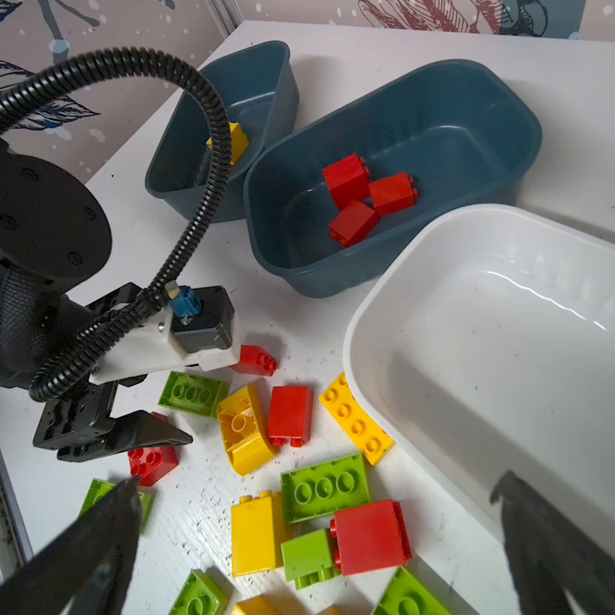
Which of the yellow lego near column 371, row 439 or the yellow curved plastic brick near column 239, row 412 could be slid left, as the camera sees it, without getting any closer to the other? the yellow curved plastic brick
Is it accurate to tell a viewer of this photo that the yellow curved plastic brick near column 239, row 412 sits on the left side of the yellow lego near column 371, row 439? yes
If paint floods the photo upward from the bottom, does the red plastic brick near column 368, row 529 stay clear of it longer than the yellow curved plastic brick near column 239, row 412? no
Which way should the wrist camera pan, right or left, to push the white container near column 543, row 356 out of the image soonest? left
